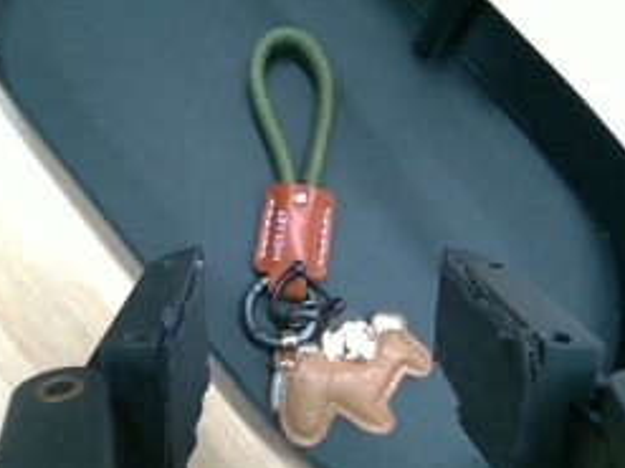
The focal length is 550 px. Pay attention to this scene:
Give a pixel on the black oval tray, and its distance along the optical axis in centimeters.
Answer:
[525, 173], 22.1 centimeters

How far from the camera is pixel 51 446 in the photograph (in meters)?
0.06

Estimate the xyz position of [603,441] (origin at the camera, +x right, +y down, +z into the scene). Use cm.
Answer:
(3.5, 2.5, 6.8)

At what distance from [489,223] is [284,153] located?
3.25 inches

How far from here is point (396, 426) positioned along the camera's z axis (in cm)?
19.2

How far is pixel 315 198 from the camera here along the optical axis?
200 millimetres

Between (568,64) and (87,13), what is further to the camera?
(568,64)

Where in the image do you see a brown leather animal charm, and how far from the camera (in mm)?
(352, 380), 189 mm

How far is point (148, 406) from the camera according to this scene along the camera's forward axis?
70 mm

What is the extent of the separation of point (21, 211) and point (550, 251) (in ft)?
0.65

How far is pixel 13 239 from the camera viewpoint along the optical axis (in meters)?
0.19

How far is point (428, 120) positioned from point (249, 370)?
119mm

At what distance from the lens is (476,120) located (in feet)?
0.74

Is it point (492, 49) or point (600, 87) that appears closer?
point (492, 49)

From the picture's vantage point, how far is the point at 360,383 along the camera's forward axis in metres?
0.19

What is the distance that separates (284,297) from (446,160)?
0.276 feet

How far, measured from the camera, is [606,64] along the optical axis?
0.792 ft

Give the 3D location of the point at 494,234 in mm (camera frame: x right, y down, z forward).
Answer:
(69, 0, 214)

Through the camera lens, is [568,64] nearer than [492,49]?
No

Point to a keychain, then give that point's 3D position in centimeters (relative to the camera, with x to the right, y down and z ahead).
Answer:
[297,228], at (-0.6, -0.2, 19.6)
